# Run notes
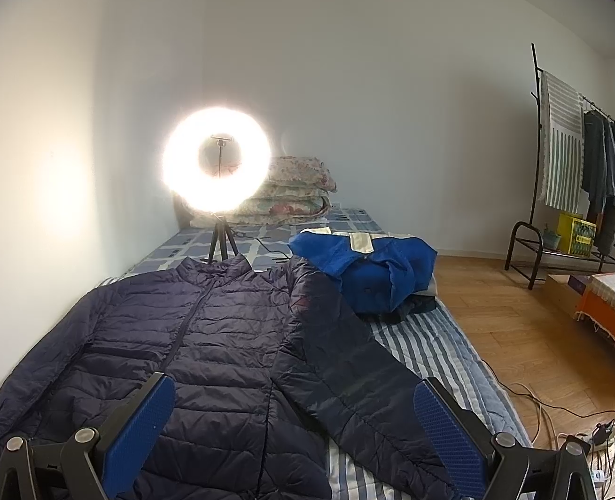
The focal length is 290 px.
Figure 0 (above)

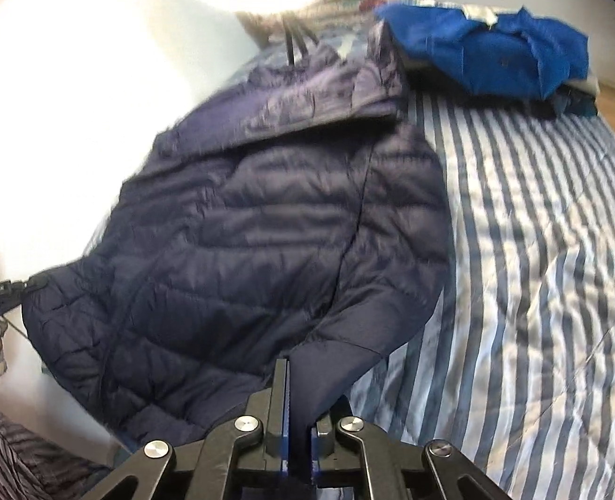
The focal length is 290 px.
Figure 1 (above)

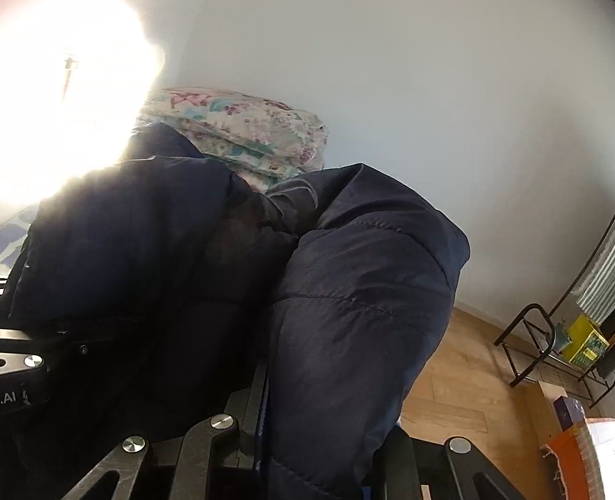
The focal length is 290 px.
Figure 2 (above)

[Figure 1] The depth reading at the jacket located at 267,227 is 26.5 centimetres.
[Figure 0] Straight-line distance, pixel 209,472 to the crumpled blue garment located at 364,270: 44.5 centimetres.
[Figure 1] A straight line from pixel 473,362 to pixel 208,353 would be 20.0 centimetres long.
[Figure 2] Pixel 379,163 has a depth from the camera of 117.6 centimetres.
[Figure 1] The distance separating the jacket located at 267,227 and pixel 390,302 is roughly 15.1 centimetres.
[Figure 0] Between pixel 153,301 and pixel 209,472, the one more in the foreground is pixel 209,472.
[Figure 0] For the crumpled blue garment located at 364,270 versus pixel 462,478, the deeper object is the crumpled blue garment located at 364,270.
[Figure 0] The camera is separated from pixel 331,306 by 51.0 centimetres.
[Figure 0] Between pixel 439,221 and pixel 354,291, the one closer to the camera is pixel 354,291.
